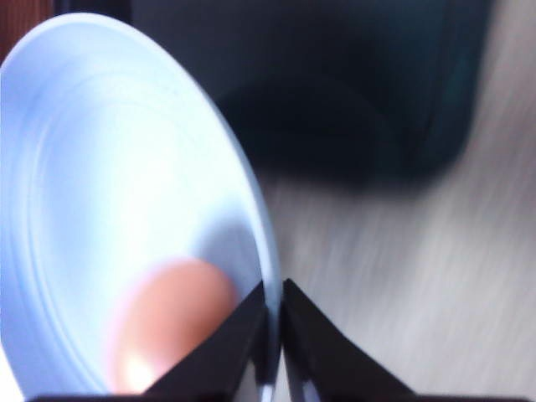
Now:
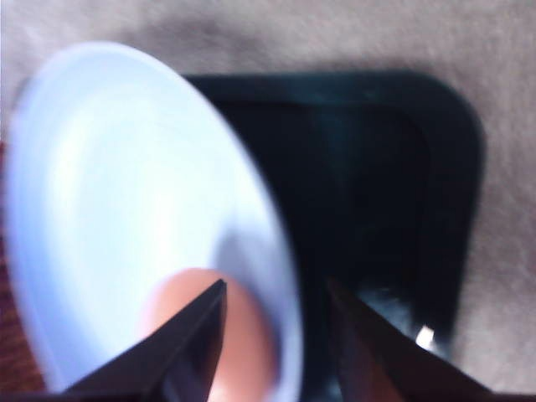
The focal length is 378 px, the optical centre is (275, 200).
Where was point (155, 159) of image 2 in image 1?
out of view
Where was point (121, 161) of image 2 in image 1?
out of view
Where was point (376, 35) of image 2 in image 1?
out of view
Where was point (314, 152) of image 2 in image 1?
out of view
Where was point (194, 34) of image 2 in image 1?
out of view
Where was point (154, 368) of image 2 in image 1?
on the gripper
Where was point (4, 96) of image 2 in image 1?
out of view
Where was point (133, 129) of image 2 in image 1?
out of view
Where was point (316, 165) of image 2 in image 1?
out of view
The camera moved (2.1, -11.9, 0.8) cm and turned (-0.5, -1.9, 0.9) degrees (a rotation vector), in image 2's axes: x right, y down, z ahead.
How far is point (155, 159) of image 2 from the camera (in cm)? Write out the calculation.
Same point in image 1: out of view, so can't triangulate
Depth ≈ 17.5 cm
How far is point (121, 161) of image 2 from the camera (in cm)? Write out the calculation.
Same point in image 1: out of view, so can't triangulate
Depth ≈ 19.0 cm
